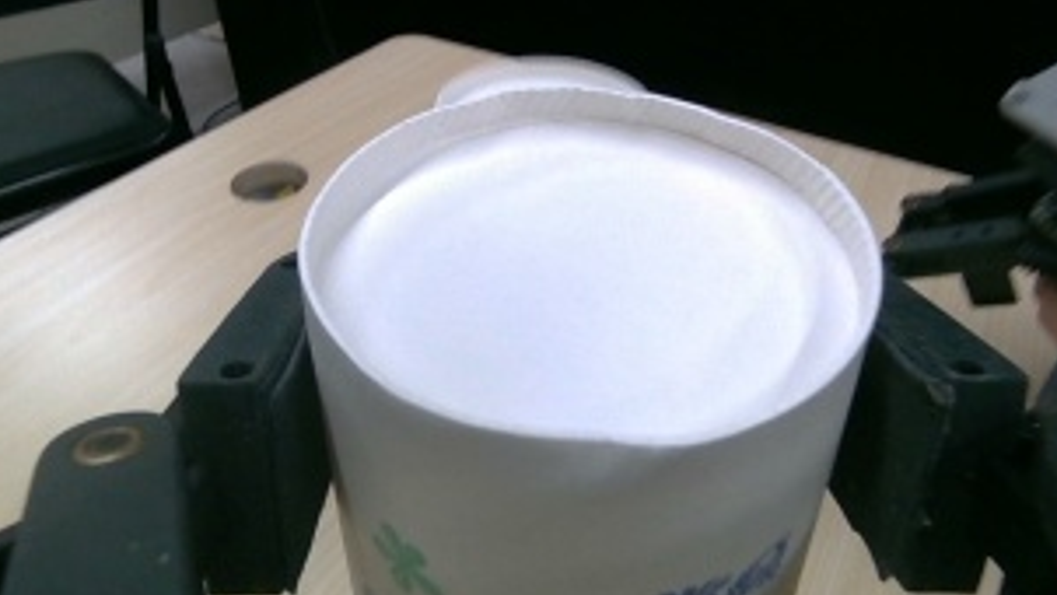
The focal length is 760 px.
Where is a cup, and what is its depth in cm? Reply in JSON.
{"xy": [586, 351], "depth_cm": 7.2}
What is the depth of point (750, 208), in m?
0.086
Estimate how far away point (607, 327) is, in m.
0.074
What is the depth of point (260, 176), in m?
0.500
